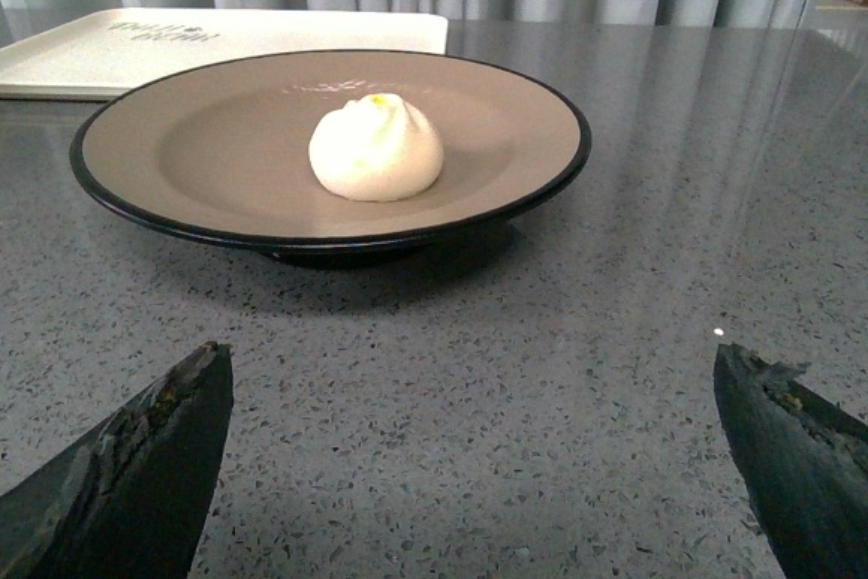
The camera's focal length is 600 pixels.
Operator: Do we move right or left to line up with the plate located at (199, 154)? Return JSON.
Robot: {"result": "left"}
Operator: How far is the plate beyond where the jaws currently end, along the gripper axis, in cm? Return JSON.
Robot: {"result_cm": 18.4}
